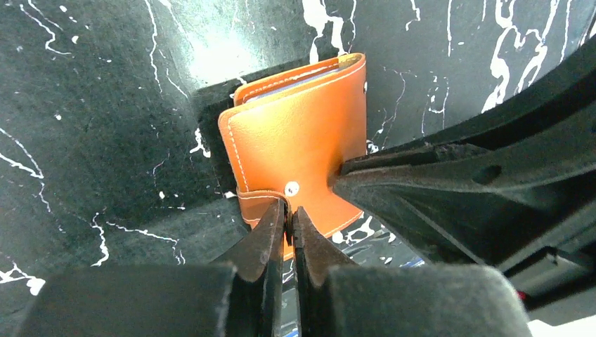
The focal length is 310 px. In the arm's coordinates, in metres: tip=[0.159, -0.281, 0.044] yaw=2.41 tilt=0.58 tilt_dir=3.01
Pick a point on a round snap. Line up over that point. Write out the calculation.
Round snap: at (292, 188)
Where the gripper would land: (278, 195)
Gap right in the picture: about 0.008 m
Gap up in the picture: about 0.002 m
Picture right, in the arm's axes = (cos(yaw), sin(yaw)) = (cos(2.41), sin(2.41)) = (-0.744, 0.668)
Picture up, in the arm's axes = (-sin(yaw), cos(yaw)) = (-0.668, -0.744)
Move = gap right * picture right + gap up * picture up = 0.008 * (-0.744, 0.668) + 0.002 * (-0.668, -0.744) = (-0.007, 0.004) m
Target = tip + move = (0.159, -0.281) + (-0.007, 0.004) = (0.152, -0.277) m
Length of the move = sqrt((-0.007)^2 + 0.004^2) = 0.008 m
Lined up already (within 0.02 m)? 0.008 < 0.02, so yes
